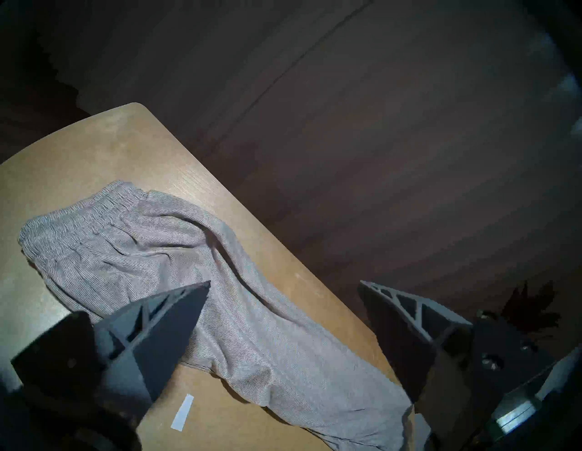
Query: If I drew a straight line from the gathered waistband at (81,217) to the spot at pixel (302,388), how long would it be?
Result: 39.3 centimetres
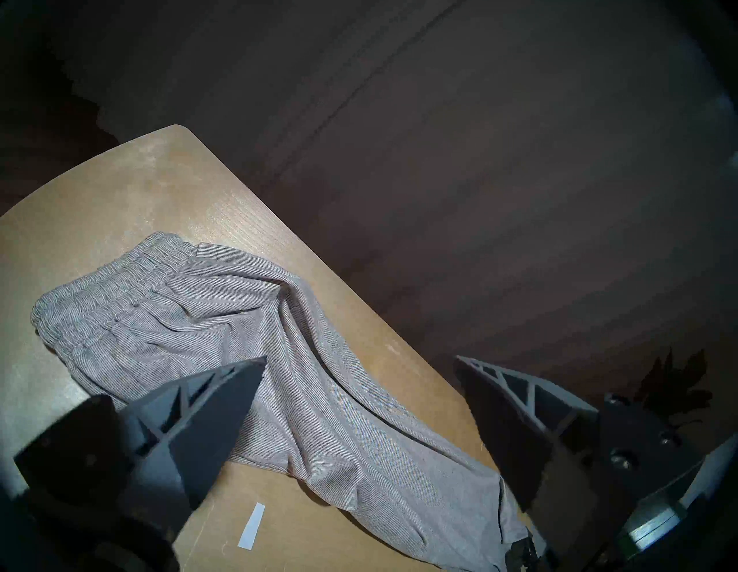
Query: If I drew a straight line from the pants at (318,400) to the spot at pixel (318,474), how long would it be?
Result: 7.8 centimetres
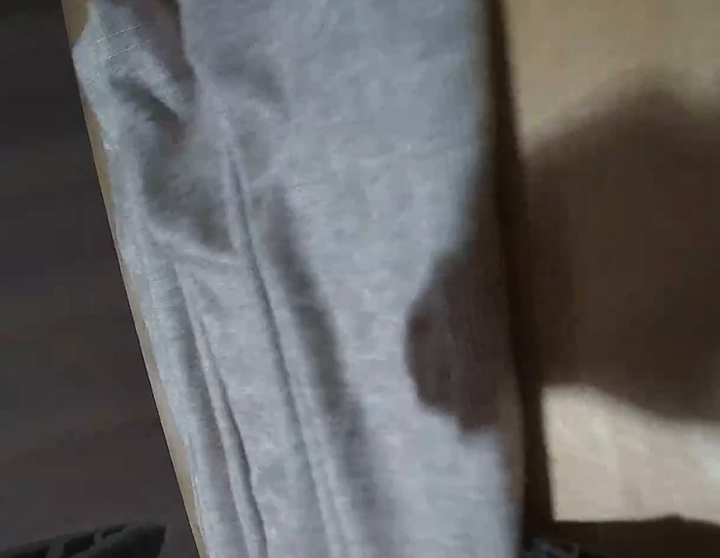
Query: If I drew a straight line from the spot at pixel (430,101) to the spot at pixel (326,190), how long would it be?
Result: 5.3 centimetres
